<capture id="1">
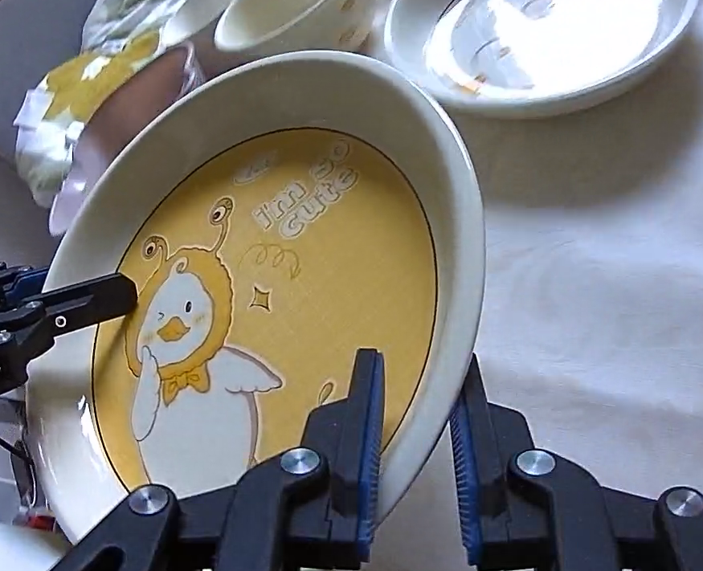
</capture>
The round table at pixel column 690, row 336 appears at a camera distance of 0.15 meters.
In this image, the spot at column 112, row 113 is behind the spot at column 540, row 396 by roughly 0.20 meters.
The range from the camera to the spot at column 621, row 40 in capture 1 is 0.20 meters.
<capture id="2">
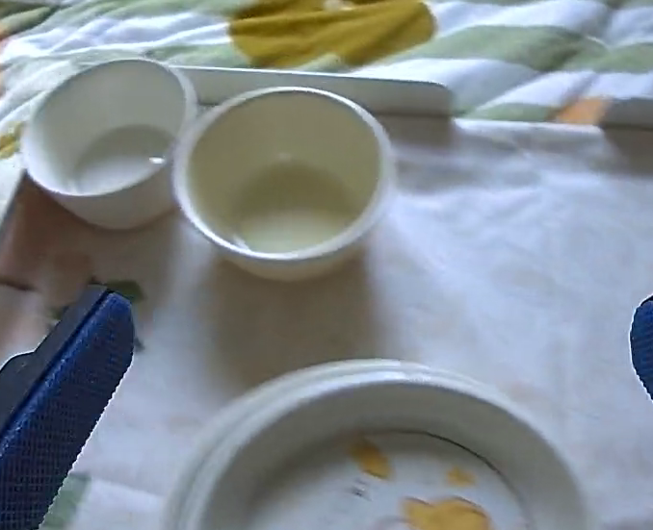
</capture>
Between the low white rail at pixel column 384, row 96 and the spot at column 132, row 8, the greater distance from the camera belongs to the spot at column 132, row 8.
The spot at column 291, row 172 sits 0.35 meters from the camera.
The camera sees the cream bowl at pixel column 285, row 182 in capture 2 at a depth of 0.35 meters.
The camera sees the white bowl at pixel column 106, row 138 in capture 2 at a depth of 0.38 meters.
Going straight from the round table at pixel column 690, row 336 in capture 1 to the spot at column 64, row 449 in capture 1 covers 0.25 meters.
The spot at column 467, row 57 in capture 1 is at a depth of 0.25 meters.
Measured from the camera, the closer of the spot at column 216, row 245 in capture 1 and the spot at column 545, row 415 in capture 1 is the spot at column 545, row 415 in capture 1.
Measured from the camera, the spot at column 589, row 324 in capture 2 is 0.31 meters away.
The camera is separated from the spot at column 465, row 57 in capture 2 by 0.64 meters.
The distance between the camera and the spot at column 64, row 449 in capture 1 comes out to 0.17 meters.
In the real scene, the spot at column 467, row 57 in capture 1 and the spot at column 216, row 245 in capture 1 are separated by 0.17 meters, point to point.
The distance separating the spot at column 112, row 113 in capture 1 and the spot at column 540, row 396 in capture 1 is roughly 0.39 meters.
